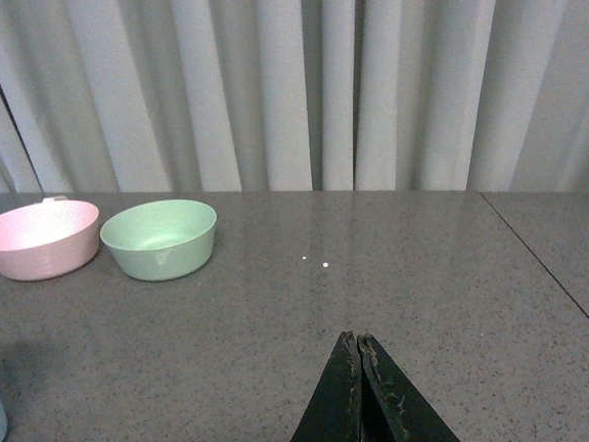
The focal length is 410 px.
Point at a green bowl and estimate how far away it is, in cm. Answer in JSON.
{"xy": [172, 229], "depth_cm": 49.6}
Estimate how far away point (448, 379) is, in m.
0.303
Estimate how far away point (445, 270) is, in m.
0.429
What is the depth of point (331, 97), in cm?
56.3
